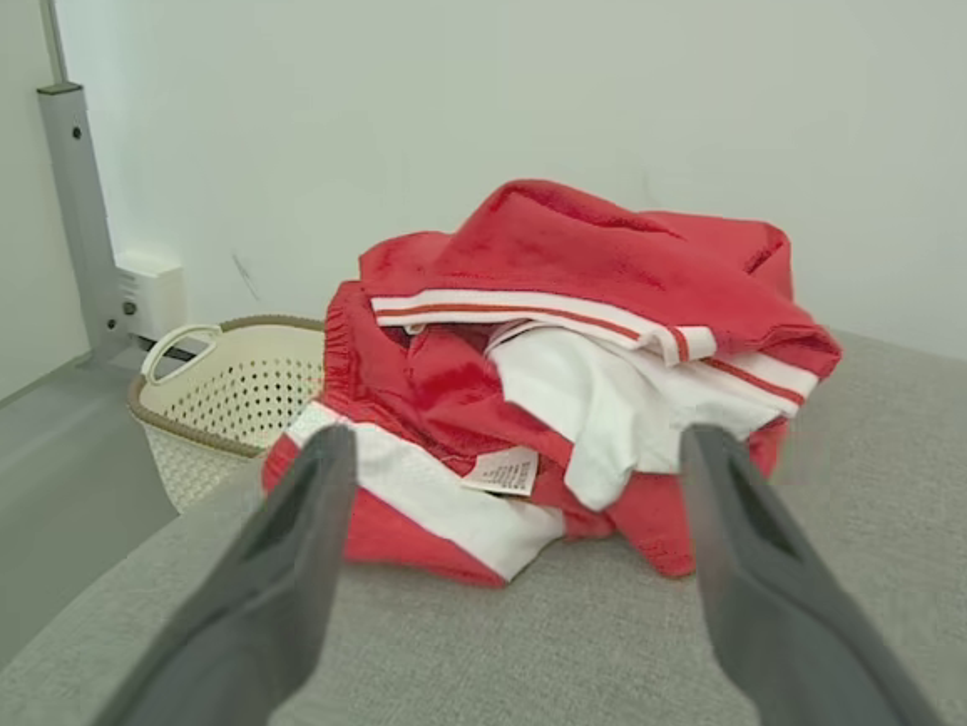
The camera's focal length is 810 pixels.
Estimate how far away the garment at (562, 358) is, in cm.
32.1
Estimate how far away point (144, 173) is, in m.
0.923
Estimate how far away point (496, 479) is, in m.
0.290
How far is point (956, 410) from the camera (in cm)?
38.7
